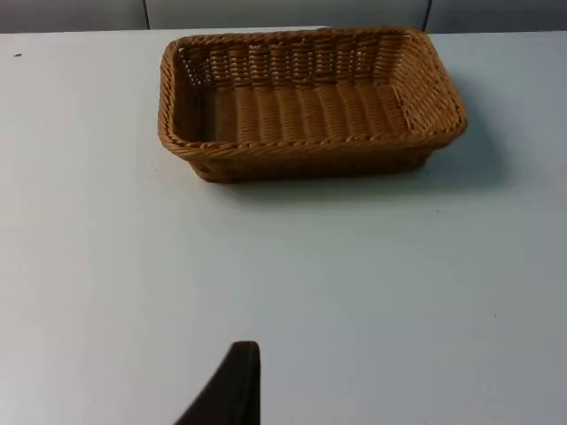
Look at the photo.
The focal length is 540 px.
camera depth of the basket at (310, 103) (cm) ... 64
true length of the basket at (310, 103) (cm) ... 30
